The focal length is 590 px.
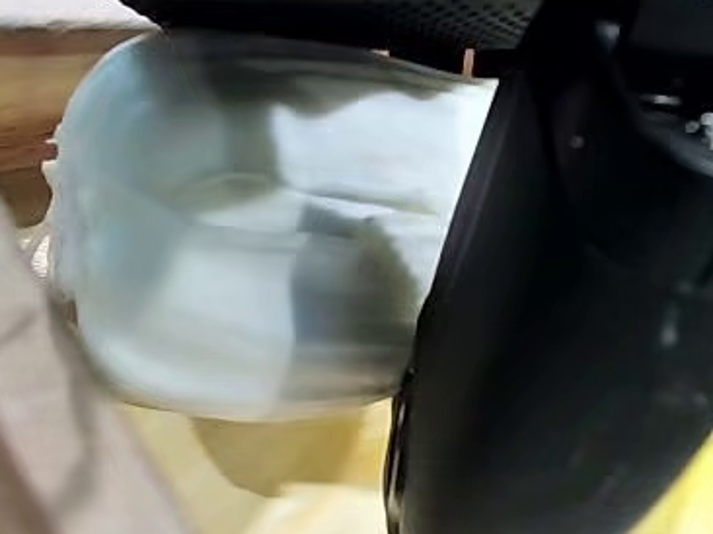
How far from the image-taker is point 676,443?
2.12 inches

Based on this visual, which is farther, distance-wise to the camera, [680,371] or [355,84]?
[355,84]

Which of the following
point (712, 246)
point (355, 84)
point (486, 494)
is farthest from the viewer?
point (355, 84)

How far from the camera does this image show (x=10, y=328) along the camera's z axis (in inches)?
3.77

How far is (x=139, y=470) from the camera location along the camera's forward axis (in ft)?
0.314

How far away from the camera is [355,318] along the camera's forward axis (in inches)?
3.23

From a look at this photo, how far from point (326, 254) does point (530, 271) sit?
38mm

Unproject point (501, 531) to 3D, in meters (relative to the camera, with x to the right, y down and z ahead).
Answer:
(0.016, 0.029, 0.068)

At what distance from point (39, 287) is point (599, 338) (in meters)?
0.088

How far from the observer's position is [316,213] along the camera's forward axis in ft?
0.268

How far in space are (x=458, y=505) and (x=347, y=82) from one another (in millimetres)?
58

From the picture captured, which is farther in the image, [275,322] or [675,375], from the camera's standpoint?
[275,322]

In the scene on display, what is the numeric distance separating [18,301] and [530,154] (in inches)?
3.40

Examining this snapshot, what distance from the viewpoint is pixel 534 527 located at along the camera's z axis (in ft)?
0.215

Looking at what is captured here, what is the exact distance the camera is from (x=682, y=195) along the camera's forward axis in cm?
3.9

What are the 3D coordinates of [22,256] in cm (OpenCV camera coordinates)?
(-5.5, -0.2, 10.1)

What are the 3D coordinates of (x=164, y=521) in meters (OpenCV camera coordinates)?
(-0.029, 0.038, 0.094)

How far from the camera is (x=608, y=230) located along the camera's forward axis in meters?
0.043

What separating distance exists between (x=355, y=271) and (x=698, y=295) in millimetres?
46

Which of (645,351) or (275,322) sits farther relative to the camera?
(275,322)

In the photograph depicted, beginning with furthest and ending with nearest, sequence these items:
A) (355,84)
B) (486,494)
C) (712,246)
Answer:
(355,84), (486,494), (712,246)

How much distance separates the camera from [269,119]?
8.2 centimetres

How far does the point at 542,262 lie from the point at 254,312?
4.6cm
